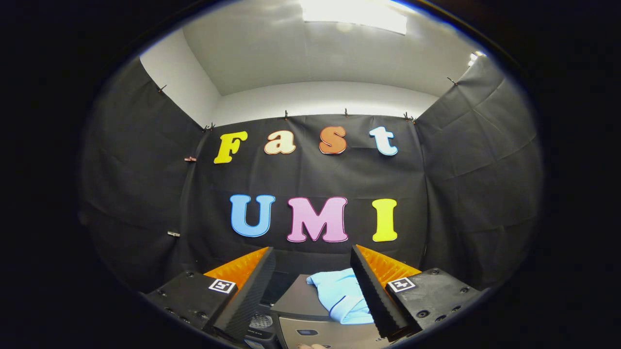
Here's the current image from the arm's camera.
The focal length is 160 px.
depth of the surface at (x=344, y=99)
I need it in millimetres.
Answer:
1850 mm.
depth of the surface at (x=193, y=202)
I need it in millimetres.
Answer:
1011 mm.
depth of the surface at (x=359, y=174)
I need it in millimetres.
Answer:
1000 mm.
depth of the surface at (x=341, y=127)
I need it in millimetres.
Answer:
1160 mm.
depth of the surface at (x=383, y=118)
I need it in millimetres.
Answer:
1166 mm.
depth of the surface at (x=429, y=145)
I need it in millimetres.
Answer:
939 mm.
